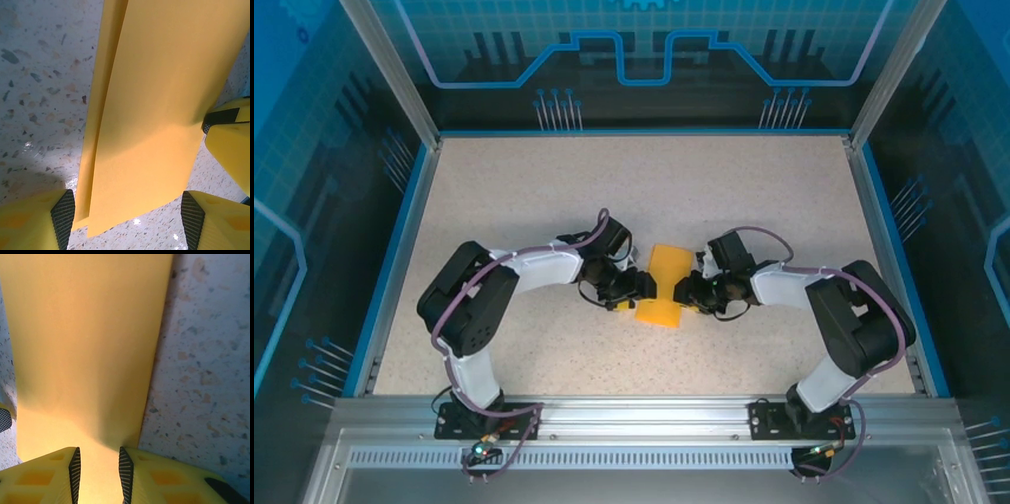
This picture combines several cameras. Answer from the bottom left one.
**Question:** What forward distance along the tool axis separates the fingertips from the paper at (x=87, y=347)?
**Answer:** 0.017 m.

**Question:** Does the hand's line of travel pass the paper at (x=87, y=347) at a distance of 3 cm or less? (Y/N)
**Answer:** N

